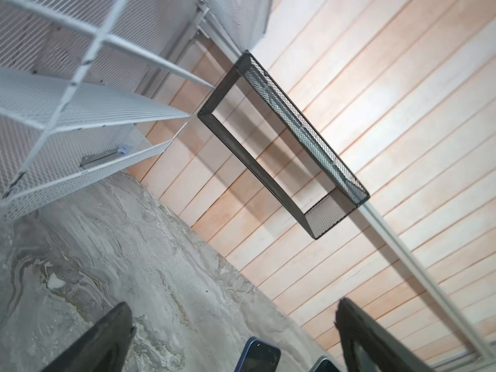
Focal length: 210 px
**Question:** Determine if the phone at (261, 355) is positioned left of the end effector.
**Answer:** no

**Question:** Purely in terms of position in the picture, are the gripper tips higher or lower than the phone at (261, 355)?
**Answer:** higher

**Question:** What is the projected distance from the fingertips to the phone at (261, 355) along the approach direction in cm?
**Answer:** 9.4

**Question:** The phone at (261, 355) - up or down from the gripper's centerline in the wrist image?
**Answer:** down

